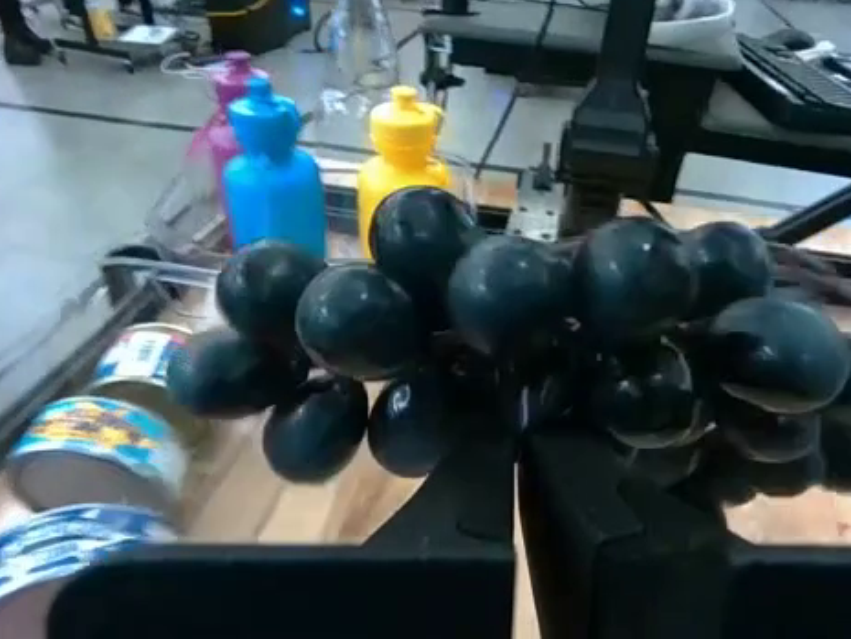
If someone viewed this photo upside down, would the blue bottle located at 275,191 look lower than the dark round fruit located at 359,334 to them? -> yes
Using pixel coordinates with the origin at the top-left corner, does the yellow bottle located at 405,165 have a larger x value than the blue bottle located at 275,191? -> yes
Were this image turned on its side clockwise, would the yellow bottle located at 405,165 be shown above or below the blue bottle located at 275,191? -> below
